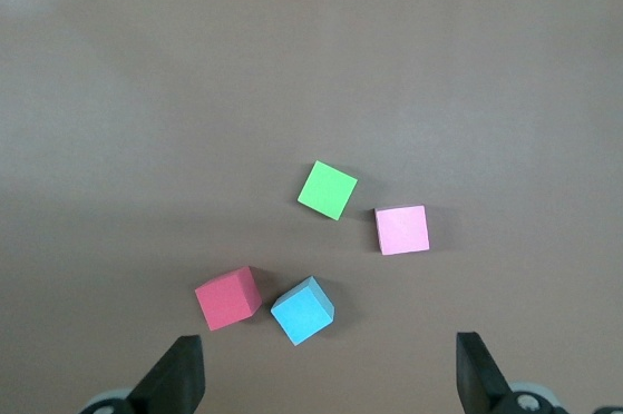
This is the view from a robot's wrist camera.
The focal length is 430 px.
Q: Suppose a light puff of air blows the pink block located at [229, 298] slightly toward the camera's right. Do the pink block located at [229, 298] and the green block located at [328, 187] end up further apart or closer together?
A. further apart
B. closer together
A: B
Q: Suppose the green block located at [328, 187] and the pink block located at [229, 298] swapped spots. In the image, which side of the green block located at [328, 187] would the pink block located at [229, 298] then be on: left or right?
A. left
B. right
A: B
